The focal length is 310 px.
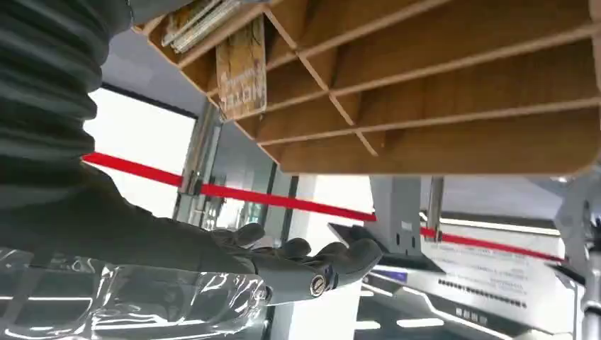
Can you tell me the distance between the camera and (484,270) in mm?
6144

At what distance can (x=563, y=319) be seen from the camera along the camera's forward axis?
517.8 centimetres

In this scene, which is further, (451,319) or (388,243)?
(451,319)

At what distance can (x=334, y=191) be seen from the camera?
3582mm

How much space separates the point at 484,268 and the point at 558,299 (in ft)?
3.916

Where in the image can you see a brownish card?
[242,67]

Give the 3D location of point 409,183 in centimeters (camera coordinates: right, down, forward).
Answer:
(47.8, 5.1, 135.8)

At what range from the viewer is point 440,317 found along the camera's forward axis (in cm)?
643.7

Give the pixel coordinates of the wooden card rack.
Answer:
[461, 106]

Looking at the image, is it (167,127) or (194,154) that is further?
(167,127)

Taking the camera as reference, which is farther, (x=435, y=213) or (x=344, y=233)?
(x=435, y=213)

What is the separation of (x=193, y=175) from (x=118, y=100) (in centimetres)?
189.5

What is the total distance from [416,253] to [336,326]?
2.343 meters

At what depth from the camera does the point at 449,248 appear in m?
6.691

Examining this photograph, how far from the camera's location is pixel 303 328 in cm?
305.0

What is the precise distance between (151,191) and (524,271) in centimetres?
650.6

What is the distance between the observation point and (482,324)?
233.72 inches

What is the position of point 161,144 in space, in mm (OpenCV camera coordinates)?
(-1251, -254, 2742)

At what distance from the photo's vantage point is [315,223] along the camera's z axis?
335.7 cm
